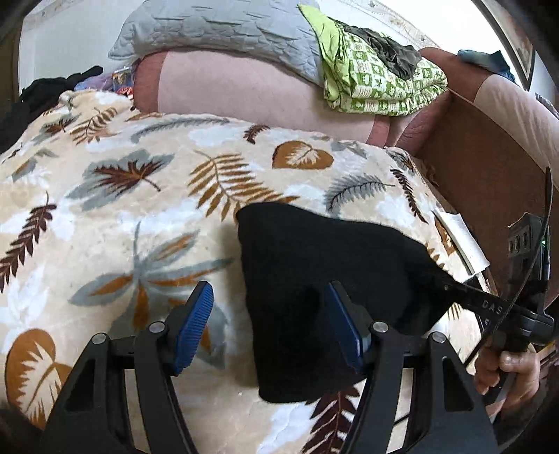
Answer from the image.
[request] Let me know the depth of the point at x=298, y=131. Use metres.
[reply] Close to 0.513 metres.
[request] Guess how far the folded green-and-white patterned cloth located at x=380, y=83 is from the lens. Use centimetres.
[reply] It's about 40.3 centimetres away.
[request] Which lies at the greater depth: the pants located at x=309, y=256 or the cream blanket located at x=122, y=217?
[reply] The cream blanket is farther.
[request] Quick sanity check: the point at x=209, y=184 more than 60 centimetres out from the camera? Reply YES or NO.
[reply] NO
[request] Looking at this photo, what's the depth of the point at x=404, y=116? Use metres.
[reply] Depth: 0.549 metres.
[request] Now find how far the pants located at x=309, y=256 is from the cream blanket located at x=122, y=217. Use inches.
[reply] Around 8.4 inches, point to point.
